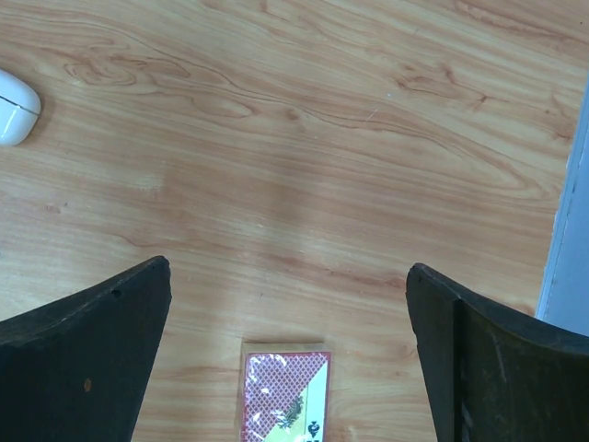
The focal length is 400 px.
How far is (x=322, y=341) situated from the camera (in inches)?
12.57

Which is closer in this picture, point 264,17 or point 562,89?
point 264,17

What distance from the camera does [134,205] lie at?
0.938 feet

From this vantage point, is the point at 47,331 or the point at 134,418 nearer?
the point at 47,331

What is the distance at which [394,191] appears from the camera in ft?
1.069

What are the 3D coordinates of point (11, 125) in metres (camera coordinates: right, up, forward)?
(-0.177, 0.060, 0.249)

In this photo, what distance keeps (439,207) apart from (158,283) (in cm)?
26.4

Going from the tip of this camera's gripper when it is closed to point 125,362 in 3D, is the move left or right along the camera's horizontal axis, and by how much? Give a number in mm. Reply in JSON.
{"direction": "left", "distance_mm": 45}

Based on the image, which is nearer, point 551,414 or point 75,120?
point 551,414

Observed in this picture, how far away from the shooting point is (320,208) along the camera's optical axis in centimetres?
31.4

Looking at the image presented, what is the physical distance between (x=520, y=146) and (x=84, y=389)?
0.375 meters

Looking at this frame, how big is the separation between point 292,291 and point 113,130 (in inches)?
6.96

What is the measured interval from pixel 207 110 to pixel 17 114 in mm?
119

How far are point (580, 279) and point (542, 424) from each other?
398 millimetres

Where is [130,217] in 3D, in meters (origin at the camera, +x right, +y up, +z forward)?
(-0.118, 0.002, 0.286)

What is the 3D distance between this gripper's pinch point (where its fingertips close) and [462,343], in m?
0.071

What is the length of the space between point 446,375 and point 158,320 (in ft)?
0.305

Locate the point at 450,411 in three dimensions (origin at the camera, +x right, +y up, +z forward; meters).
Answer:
(0.041, -0.050, 0.103)

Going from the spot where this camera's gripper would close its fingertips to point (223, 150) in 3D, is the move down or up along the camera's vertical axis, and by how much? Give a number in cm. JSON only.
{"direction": "up", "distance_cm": 7.0}

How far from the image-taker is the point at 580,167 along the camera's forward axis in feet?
1.261

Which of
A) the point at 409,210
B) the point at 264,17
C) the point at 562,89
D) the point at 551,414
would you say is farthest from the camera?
the point at 562,89

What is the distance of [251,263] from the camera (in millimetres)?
305

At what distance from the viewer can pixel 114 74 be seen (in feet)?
0.916

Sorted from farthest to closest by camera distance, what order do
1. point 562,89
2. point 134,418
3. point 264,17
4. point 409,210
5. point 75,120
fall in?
1. point 562,89
2. point 409,210
3. point 264,17
4. point 75,120
5. point 134,418

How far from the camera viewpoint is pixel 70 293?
28.0 cm

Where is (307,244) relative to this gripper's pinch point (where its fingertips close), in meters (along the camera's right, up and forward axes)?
(0.013, -0.001, 0.164)

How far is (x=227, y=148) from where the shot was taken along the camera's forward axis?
0.975ft
